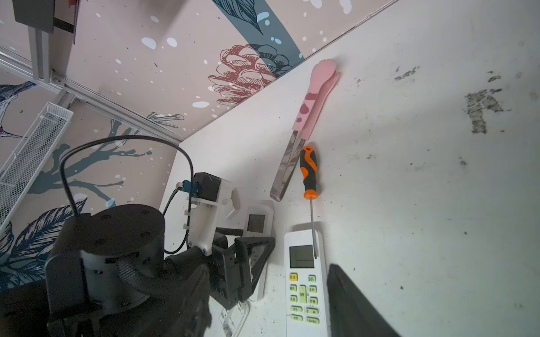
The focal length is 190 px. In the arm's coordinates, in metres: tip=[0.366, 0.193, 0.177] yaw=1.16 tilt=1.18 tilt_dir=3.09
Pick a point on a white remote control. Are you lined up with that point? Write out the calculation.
White remote control: at (308, 314)
Spot straight below the gripper: (369, 284)
Gap right in the picture: about -0.070 m
Gap up in the picture: about -0.025 m
Picture right, in the arm's axes = (cos(yaw), sin(yaw)) = (cos(1.16), sin(1.16)) = (0.399, 0.917)
Picture up, in the arm's axes = (-sin(yaw), cos(yaw)) = (-0.917, 0.399)
Move = gap right * picture right + gap up * picture up = -0.070 * (0.399, 0.917) + (-0.025) * (-0.917, 0.399) = (-0.005, -0.074) m
New position = tip + move = (0.366, 0.193) + (-0.005, -0.074) = (0.361, 0.119) m
Distance to move = sqrt((-0.005)^2 + (-0.074)^2) = 0.074 m
Lined up (within 0.02 m)? 0.074 >= 0.02, so no
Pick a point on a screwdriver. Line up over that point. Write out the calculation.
Screwdriver: at (308, 158)
Spot straight below the gripper: (369, 284)
Gap right in the picture: about -0.036 m
Gap up in the picture: about 0.153 m
Picture right, in the arm's axes = (cos(yaw), sin(yaw)) = (cos(1.16), sin(1.16)) = (0.399, 0.917)
Picture up, in the arm's axes = (-sin(yaw), cos(yaw)) = (-0.917, 0.399)
Move = gap right * picture right + gap up * picture up = -0.036 * (0.399, 0.917) + 0.153 * (-0.917, 0.399) = (-0.155, 0.028) m
New position = tip + move = (0.366, 0.193) + (-0.155, 0.028) = (0.211, 0.221) m
Distance to move = sqrt((-0.155)^2 + 0.028^2) = 0.158 m
Lined up already (within 0.02 m)? 0.158 >= 0.02, so no
